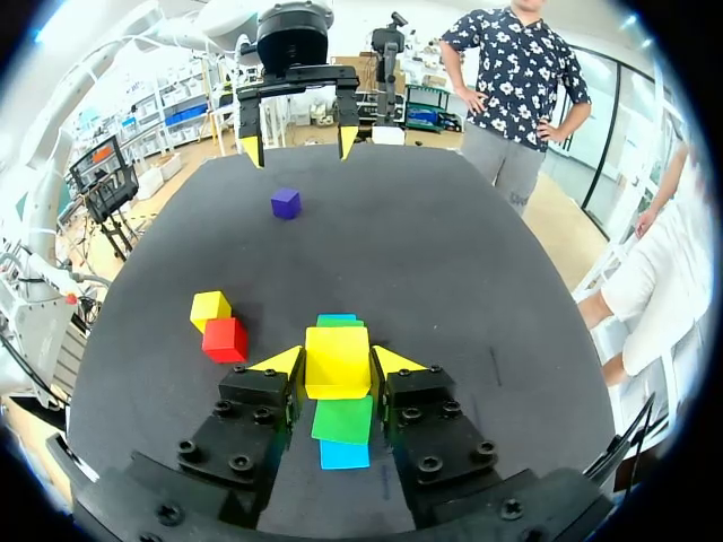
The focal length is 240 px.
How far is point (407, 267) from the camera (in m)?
0.262
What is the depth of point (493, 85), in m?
0.575
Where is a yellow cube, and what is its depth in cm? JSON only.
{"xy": [211, 305], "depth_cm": 19.0}
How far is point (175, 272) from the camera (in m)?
0.255
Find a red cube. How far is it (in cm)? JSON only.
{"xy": [224, 335], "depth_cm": 17.1}
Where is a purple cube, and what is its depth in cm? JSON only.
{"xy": [287, 200], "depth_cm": 30.6}
